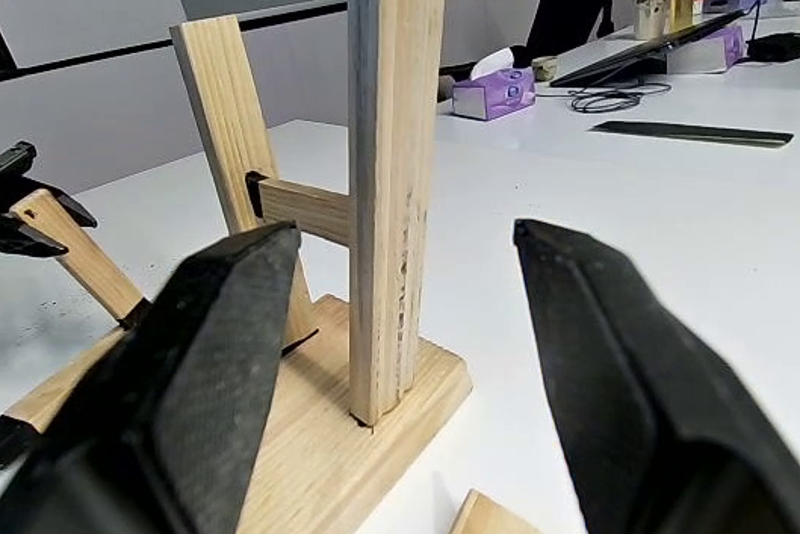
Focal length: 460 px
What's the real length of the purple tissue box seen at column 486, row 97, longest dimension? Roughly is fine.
Roughly 15 cm.
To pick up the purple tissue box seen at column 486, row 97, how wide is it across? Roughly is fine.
Roughly 7 cm.
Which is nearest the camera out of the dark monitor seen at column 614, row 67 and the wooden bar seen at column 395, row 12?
The wooden bar.
